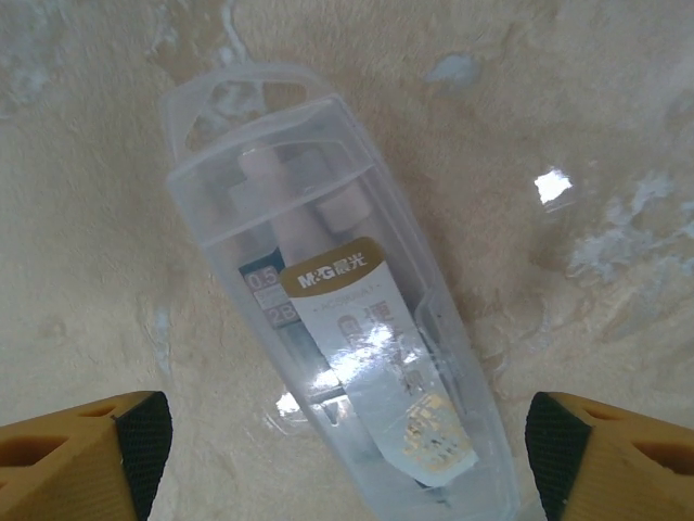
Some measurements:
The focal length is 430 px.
Q1. What's the spacing between the jaw tips and the label (cm)? No need to be exact.
A1. 1 cm

